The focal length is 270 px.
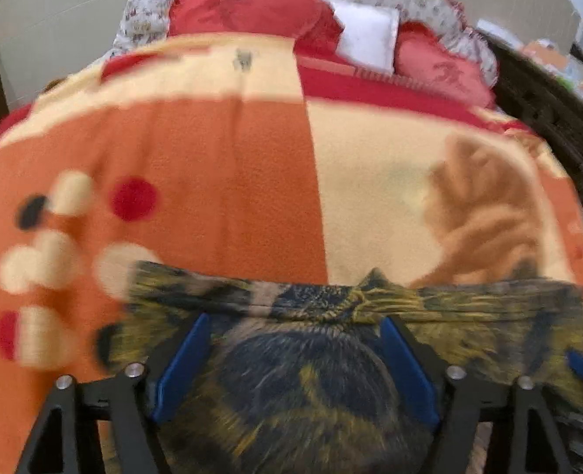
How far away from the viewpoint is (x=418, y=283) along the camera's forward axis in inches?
6.06

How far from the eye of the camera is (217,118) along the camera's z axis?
0.17m

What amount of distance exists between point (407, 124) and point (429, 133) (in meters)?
0.02

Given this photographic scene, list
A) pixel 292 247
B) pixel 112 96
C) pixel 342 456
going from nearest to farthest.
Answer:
pixel 342 456
pixel 292 247
pixel 112 96

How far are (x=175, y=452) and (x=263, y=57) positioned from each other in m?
0.33

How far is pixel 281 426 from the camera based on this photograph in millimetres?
99

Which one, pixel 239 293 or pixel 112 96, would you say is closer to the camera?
pixel 239 293

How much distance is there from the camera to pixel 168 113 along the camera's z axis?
0.536ft

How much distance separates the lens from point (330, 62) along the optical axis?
29.6cm

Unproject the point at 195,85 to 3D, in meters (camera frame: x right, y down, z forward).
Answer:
(-0.078, -0.124, 0.184)

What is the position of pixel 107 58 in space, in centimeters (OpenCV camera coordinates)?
(-54.7, -53.5, 51.9)

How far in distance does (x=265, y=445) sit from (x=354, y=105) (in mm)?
238

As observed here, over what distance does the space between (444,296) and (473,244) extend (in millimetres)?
61

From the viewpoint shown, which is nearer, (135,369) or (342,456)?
(135,369)

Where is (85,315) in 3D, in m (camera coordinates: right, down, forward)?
(-0.106, 0.039, 0.103)

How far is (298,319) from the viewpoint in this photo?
0.13 meters

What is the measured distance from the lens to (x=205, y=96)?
0.582 feet

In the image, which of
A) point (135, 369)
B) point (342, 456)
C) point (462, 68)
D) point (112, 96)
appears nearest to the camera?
point (135, 369)

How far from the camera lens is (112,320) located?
108 millimetres

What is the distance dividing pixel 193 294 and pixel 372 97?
22.5 cm

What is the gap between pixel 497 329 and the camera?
132 mm

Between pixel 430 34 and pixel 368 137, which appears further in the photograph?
pixel 430 34

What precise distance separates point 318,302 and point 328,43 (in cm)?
55.5
